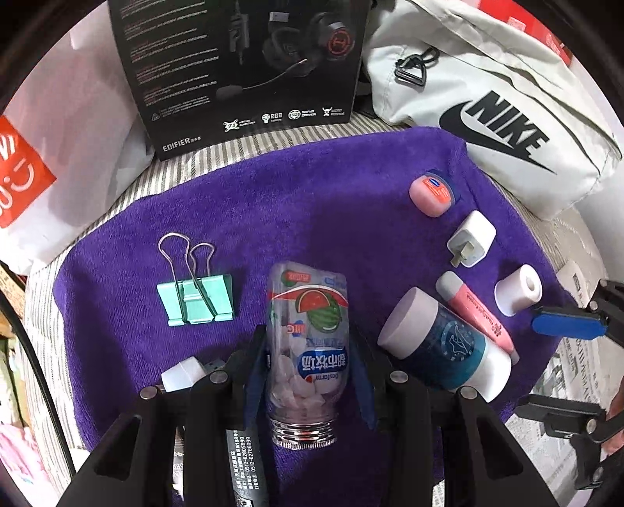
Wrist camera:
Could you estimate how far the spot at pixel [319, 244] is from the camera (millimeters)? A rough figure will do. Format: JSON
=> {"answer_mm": 149}
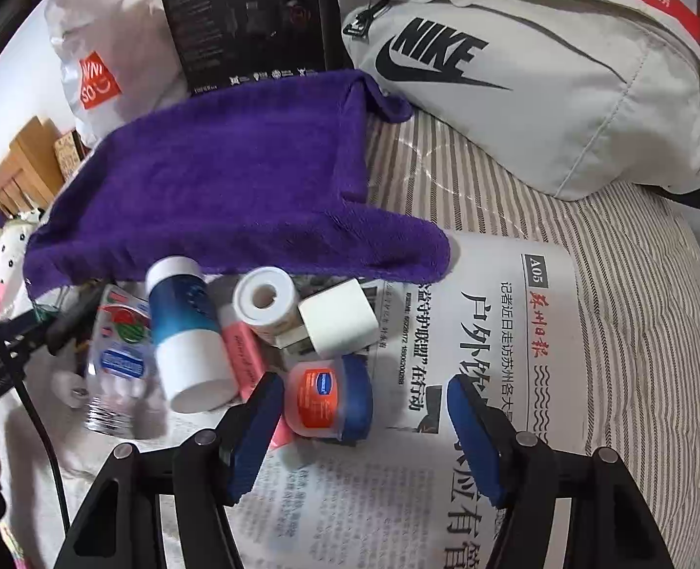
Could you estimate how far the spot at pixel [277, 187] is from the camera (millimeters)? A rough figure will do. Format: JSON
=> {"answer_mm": 199}
